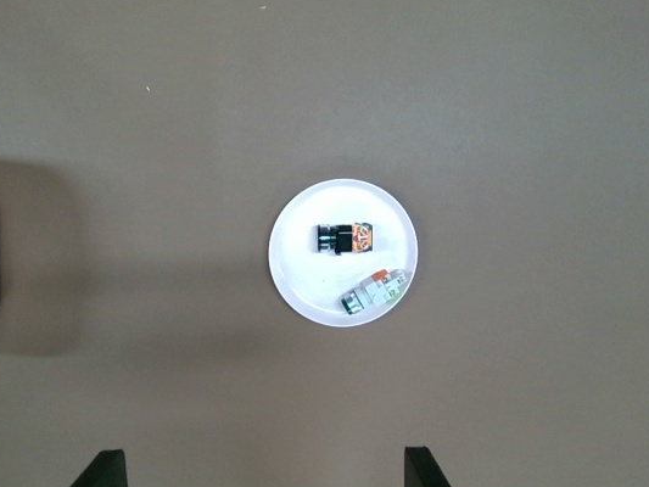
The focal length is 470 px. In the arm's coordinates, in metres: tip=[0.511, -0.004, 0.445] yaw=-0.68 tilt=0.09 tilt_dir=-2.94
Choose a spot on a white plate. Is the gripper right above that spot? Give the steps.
White plate: at (311, 278)
Spot straight below the gripper: (303, 268)
Gap right in the image ≈ 0.010 m
Gap up in the image ≈ -0.012 m
Image right, in the arm's axes = (cos(yaw), sin(yaw)) = (cos(-0.68), sin(-0.68)) = (0.778, -0.629)
Image up, in the arm's axes = (-sin(yaw), cos(yaw)) = (0.629, 0.778)
Move = gap right · image right + gap up · image up = 0.010 · (0.778, -0.629) + (-0.012) · (0.629, 0.778) = (0.000, -0.016) m
New position = tip + move = (0.511, -0.004) + (0.000, -0.016) = (0.511, -0.020) m
Distance to move = √(0.000² + (-0.016)²) = 0.016 m
Lined up (within 0.02 m)? 0.016 < 0.02, so yes
